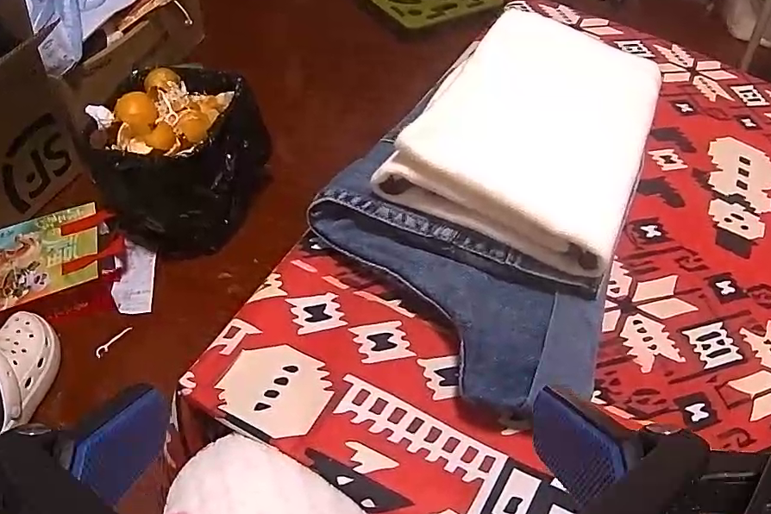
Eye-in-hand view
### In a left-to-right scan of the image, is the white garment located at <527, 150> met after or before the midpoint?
after

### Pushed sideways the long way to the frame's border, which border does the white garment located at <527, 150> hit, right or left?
left

